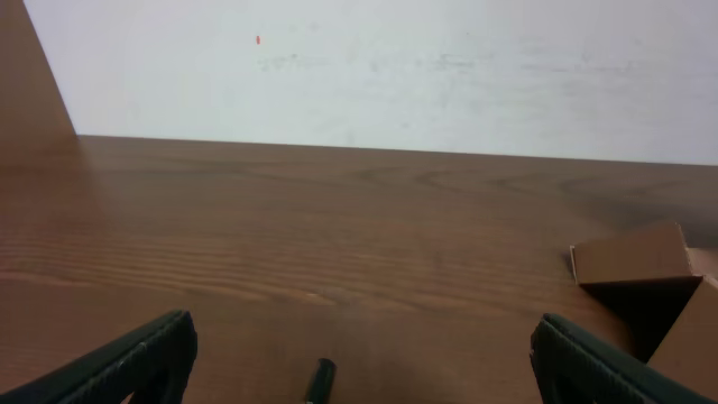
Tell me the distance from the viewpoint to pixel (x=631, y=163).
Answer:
59.2 cm
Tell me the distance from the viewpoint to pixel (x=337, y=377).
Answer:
26.4 cm
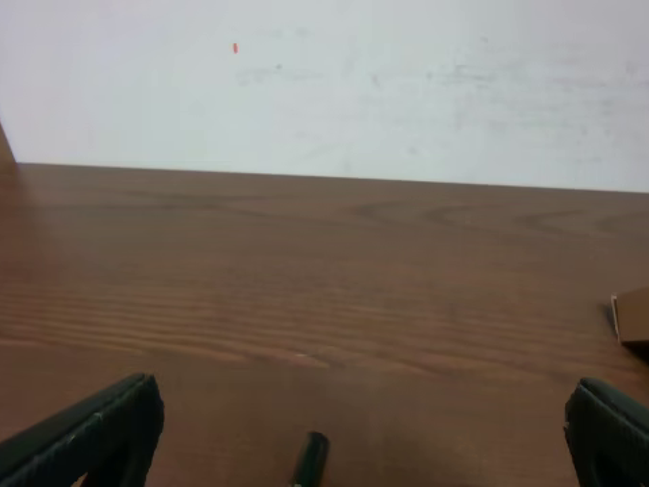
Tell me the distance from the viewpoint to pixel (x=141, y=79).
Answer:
57.5 cm
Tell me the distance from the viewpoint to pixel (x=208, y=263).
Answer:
44.5 cm
